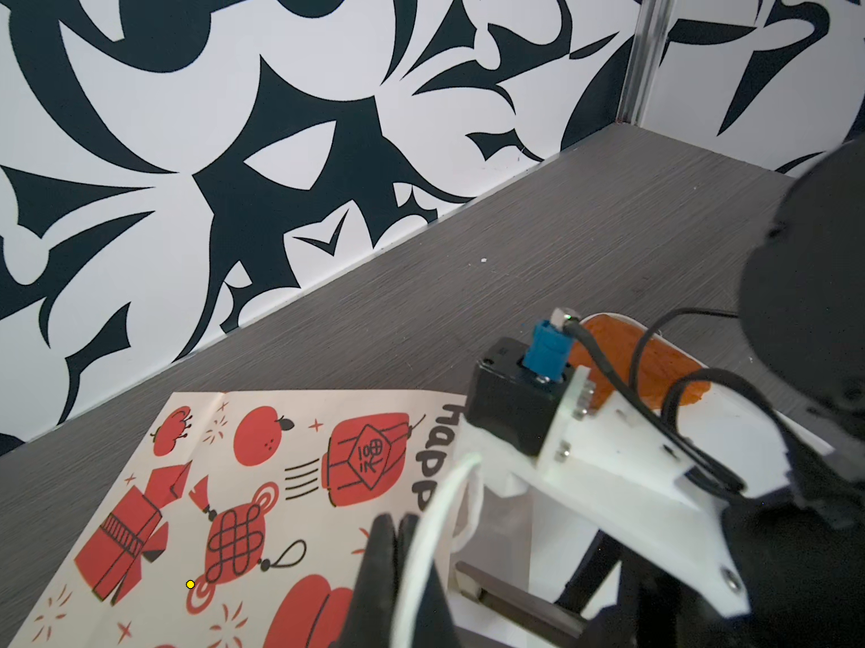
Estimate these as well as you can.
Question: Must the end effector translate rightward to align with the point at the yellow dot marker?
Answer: no

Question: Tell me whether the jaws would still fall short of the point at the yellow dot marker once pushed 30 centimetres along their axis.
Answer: no

